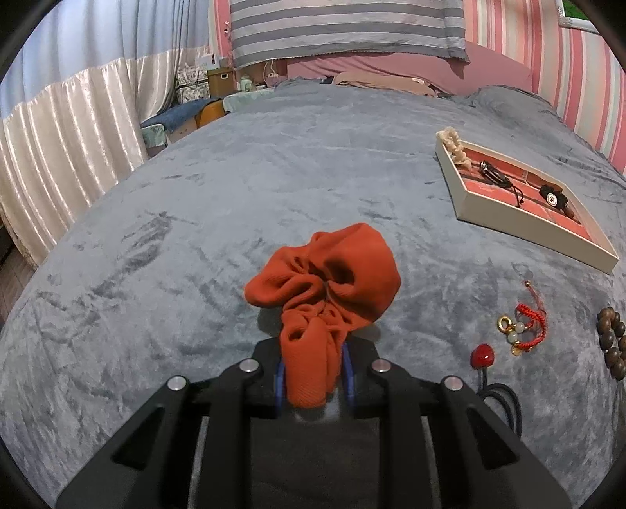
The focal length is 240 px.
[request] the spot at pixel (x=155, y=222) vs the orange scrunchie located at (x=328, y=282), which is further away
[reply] the spot at pixel (x=155, y=222)
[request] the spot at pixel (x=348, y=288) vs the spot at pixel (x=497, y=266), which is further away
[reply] the spot at pixel (x=497, y=266)
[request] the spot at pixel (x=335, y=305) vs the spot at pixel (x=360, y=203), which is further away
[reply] the spot at pixel (x=360, y=203)
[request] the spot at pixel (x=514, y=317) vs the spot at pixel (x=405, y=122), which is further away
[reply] the spot at pixel (x=405, y=122)
